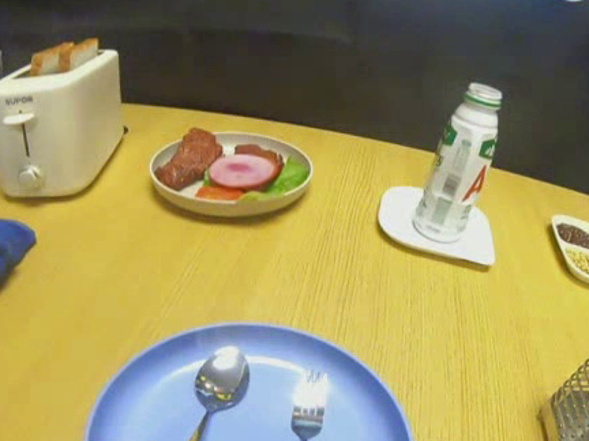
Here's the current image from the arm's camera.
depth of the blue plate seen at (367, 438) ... 25.0 centimetres
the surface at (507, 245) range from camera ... 50.1 centimetres
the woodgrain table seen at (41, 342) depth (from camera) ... 30.5 centimetres
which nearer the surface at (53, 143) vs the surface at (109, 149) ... the surface at (53, 143)
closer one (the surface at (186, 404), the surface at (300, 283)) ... the surface at (186, 404)
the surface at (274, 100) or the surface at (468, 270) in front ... the surface at (468, 270)
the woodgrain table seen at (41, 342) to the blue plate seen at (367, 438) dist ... 26.3 centimetres
